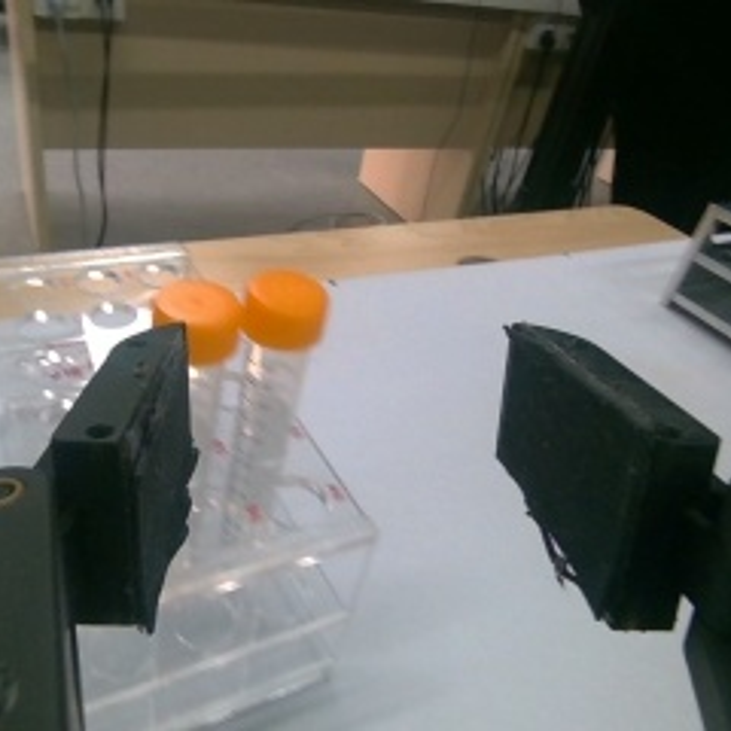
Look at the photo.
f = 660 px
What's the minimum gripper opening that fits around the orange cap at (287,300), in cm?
1.9
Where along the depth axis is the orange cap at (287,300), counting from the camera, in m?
0.158
